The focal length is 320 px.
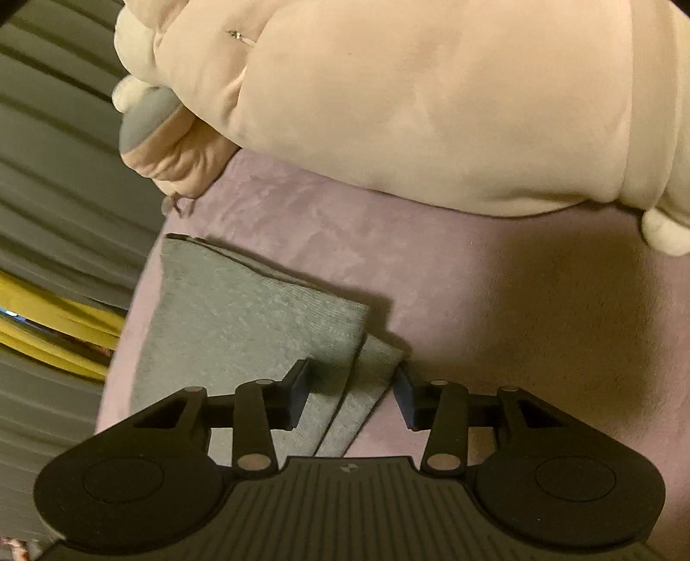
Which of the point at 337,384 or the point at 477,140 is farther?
the point at 337,384

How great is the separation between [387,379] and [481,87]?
13.8 cm

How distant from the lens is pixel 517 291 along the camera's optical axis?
0.456 ft

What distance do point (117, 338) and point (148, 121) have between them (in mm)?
1144

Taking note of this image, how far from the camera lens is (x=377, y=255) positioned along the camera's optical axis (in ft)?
0.620

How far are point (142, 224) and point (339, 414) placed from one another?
1226 millimetres

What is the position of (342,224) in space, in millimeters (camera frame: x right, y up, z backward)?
(-7, 47, -213)

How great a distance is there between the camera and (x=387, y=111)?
4.75 inches

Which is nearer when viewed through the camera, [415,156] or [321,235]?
[415,156]

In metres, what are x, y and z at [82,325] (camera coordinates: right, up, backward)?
(-1.079, -0.129, -0.933)

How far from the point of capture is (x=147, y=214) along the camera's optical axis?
3.379 feet

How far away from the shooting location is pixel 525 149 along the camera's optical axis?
0.102 m

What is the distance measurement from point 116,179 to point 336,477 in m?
1.293

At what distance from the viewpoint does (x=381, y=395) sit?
0.159 m

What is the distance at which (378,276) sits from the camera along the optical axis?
7.21 inches

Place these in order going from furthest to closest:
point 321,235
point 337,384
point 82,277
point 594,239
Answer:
point 82,277, point 321,235, point 337,384, point 594,239

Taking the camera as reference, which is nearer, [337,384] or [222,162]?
[337,384]

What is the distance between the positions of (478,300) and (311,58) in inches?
5.51

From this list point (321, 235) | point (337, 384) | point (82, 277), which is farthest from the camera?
point (82, 277)

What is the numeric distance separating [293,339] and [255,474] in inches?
5.68

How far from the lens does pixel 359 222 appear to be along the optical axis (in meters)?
0.206

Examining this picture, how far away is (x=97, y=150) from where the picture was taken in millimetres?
793

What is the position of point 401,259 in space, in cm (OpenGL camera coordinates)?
(2.8, 1.9, -17.9)
